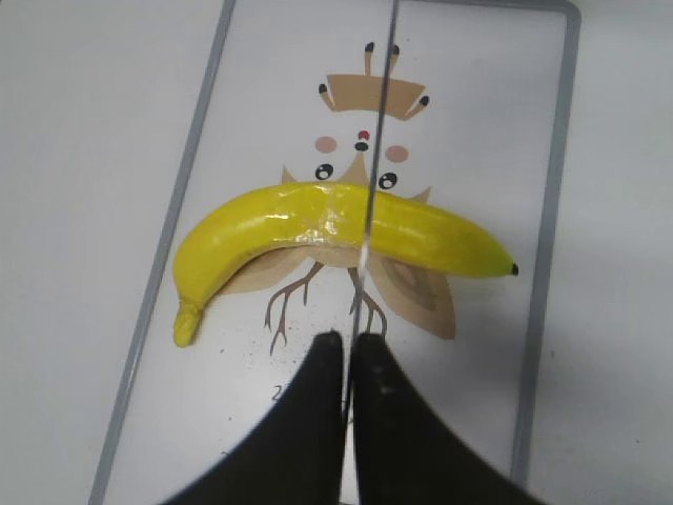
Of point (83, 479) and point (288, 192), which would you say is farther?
point (83, 479)

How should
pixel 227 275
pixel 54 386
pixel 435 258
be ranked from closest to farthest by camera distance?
1. pixel 435 258
2. pixel 227 275
3. pixel 54 386

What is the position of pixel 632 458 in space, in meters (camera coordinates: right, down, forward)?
(0.147, 0.111, 0.262)

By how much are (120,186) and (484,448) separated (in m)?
0.264

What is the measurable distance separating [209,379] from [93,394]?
0.074 metres

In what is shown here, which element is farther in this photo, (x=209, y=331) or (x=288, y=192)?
(x=209, y=331)

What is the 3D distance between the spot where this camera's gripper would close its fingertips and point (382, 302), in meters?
0.170

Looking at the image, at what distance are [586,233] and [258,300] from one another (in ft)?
0.614

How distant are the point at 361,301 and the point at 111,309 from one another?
0.153m

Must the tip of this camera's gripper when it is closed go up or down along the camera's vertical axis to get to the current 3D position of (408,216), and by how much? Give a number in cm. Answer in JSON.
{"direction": "up", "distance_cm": 4.3}

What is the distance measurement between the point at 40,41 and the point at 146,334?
22.4 cm

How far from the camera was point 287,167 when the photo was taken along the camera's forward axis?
31.6 centimetres

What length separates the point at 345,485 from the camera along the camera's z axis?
102 mm

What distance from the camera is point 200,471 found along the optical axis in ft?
0.932

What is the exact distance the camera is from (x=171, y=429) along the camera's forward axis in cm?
29.1

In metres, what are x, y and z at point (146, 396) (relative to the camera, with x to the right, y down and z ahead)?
(-0.110, 0.090, 0.296)

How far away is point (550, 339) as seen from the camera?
0.278 meters

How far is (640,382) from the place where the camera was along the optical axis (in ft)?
0.879

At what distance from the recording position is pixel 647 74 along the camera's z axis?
0.297 metres

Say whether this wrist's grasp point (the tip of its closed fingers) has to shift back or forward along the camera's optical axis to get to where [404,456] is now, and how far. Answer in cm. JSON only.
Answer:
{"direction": "back", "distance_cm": 4.8}

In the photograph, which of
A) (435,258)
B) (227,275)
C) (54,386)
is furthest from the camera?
(54,386)

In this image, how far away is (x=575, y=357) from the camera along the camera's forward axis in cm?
27.5

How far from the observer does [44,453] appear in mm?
303

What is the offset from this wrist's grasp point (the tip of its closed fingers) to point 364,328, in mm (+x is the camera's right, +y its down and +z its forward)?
(12, 18, 167)

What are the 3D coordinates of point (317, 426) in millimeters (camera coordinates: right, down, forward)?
(-3, 29, 80)

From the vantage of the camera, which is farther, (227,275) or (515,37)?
(515,37)
